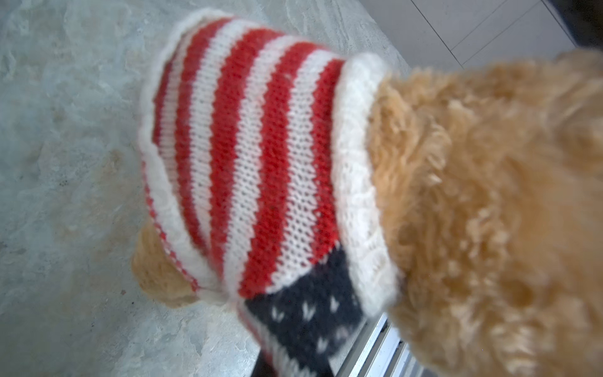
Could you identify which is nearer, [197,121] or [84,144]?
[197,121]

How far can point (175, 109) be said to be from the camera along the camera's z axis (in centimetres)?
6.6

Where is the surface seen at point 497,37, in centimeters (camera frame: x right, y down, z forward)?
(40.2, -29.7, 40.9)

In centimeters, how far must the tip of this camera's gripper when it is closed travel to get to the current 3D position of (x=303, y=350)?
4.0

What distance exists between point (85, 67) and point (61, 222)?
0.158 meters

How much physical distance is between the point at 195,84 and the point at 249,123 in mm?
21

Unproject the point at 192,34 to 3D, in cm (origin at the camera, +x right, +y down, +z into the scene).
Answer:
(-3.2, -5.1, 6.9)

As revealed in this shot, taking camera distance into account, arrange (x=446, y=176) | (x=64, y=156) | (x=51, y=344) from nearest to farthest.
(x=446, y=176)
(x=51, y=344)
(x=64, y=156)

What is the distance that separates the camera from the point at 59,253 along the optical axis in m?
0.180

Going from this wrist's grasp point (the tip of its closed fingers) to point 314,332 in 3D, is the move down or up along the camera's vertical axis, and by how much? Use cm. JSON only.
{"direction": "up", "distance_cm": 1.8}

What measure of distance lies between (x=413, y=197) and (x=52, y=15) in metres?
0.386

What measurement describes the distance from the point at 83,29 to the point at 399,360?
52.5 cm

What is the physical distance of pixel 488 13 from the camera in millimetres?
400

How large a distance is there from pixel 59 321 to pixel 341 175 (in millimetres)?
250

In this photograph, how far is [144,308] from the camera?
0.191 metres

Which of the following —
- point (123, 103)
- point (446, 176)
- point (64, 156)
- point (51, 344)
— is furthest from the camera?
point (123, 103)

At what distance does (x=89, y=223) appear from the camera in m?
0.193

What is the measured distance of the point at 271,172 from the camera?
2.34 inches

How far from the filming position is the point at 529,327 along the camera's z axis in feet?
0.152

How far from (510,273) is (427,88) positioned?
49 millimetres

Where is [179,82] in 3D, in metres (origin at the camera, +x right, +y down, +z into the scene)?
(-0.035, -0.035, 0.067)

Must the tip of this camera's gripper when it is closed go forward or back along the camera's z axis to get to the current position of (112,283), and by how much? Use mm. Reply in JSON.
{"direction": "forward", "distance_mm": 93}

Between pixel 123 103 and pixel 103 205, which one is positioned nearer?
pixel 103 205

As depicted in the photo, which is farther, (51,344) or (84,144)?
(84,144)

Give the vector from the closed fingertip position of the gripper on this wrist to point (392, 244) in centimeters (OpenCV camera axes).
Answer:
(3.0, -3.9, -3.4)

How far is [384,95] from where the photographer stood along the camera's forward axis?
2.38 inches

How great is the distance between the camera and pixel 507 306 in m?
0.048
